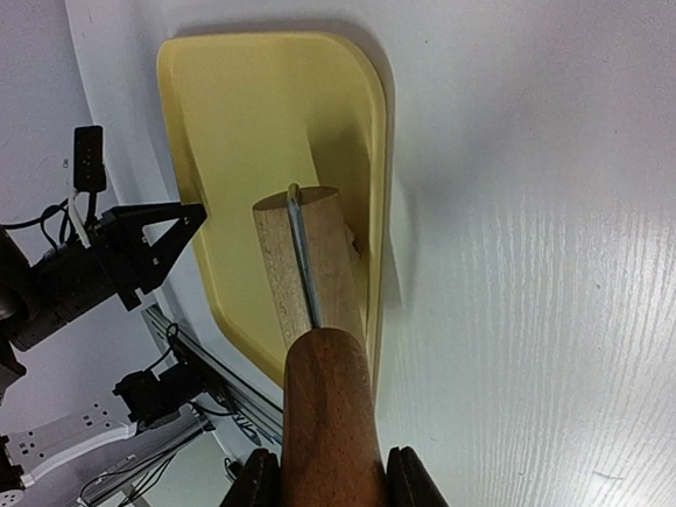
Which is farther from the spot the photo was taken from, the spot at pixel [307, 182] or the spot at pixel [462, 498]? The spot at pixel [462, 498].
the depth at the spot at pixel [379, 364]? Around 0.253 m.
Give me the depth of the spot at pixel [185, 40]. Around 0.243 m.
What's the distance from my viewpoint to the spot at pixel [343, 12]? Around 0.155 m.
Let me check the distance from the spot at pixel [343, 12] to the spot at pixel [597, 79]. Around 0.109 m.
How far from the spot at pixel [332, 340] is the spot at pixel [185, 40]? Around 0.240 m.
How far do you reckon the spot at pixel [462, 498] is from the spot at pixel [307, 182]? Around 0.256 m.
